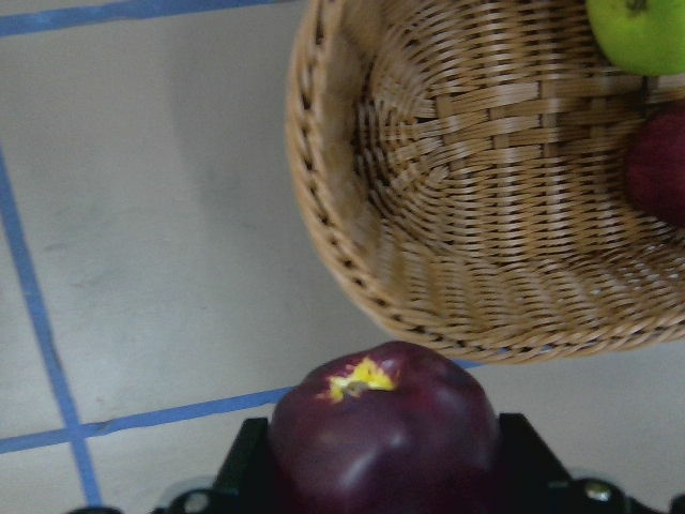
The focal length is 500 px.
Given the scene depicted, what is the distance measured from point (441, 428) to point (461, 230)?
181 millimetres

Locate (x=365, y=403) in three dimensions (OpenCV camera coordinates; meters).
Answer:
(0.006, 0.041, 0.140)

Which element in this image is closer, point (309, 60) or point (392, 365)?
point (392, 365)

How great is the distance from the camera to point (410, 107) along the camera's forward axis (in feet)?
0.933

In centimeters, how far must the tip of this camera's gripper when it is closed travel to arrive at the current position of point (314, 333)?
16.0

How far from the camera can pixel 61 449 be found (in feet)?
1.035

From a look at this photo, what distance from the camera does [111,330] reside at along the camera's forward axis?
30.1 cm

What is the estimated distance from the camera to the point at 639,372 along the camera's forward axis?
1.166 feet

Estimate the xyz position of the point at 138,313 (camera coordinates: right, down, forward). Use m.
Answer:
(-0.124, 0.034, 0.300)

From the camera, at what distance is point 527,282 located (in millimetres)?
296

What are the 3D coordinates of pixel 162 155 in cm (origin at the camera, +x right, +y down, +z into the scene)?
(-10.3, -5.7, 28.1)

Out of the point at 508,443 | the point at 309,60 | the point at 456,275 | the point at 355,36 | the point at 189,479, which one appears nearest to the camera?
the point at 508,443

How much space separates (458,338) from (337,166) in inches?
4.13

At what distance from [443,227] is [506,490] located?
0.182 m

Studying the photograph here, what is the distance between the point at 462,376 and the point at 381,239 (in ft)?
0.442

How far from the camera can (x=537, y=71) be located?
0.947 ft

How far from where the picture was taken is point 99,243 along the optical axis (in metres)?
0.288

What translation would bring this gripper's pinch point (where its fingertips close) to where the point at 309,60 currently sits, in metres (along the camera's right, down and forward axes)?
(-0.027, -0.143, 0.057)

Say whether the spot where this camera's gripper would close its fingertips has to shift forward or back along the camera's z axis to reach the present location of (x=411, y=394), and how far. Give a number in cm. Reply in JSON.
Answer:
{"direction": "back", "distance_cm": 1.8}

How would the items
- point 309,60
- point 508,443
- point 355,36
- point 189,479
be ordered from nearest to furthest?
point 508,443, point 309,60, point 355,36, point 189,479

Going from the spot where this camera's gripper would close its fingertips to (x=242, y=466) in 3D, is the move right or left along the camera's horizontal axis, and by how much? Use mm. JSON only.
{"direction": "left", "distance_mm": 37}

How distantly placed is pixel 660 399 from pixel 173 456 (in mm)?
347

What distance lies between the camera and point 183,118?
27.7cm

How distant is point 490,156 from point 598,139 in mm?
68

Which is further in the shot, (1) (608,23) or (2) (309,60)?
(1) (608,23)

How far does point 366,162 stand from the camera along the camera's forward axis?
0.286m

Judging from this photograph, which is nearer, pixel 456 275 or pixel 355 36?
pixel 355 36
